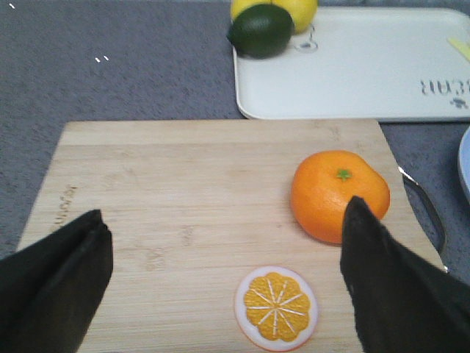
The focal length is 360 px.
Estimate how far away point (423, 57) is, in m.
0.505
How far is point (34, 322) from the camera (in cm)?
7.2
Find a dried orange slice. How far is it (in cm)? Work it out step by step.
Position in the image: (276, 308)
Edges: (235, 308), (317, 308)
Size in the image = 317 - 235 = 82 px
True size ≈ 5.8 cm
Depth = focal length · true size / size in the image = 360 · 5.8 / 82 = 25.5 cm
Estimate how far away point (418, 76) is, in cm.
47.4
